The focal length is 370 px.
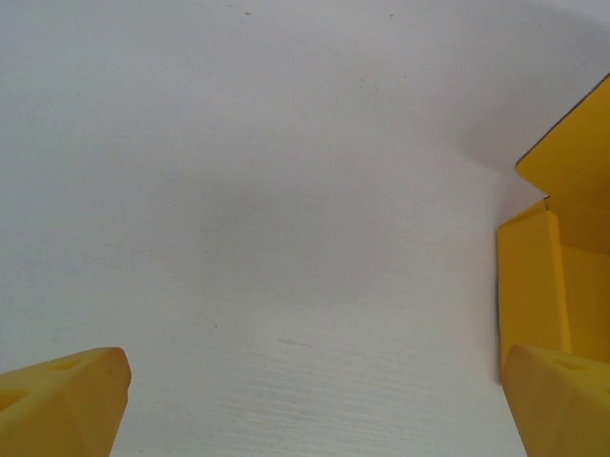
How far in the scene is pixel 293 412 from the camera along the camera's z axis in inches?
7.41

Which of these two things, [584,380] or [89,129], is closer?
[584,380]

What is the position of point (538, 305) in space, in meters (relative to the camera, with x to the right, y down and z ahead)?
(0.123, 0.040, 0.192)

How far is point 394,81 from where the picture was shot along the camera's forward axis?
266mm

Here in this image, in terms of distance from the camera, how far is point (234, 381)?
18.7 centimetres

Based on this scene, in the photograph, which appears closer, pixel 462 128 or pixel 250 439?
pixel 250 439

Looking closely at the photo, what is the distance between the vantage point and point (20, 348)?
0.559 ft

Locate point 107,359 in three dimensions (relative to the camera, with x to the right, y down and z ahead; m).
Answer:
(-0.048, 0.032, 0.091)

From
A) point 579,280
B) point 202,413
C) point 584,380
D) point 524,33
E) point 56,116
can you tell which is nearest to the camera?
point 584,380

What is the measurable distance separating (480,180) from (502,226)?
0.137 ft

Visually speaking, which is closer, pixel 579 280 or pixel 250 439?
pixel 250 439

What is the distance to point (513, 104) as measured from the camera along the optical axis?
0.941 ft

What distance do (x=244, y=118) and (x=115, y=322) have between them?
0.136m

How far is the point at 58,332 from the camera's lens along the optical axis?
0.576 ft

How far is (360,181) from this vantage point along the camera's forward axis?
0.781ft

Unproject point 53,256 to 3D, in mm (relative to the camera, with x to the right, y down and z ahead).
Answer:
(-124, 14, 185)

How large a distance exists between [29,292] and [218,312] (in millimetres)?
91

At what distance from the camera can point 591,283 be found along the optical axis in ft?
0.832

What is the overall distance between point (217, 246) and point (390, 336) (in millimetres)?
111

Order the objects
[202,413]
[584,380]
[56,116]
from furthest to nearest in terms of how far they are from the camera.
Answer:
[56,116]
[202,413]
[584,380]

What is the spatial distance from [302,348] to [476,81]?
0.237 metres

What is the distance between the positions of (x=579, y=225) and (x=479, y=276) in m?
0.068

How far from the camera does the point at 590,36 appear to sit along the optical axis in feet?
1.071
